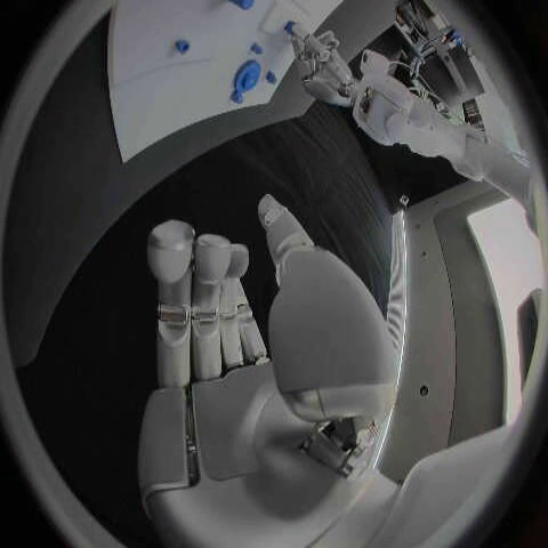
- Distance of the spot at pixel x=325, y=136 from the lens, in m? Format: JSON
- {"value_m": 1.323}
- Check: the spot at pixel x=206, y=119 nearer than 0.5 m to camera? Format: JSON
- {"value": true}
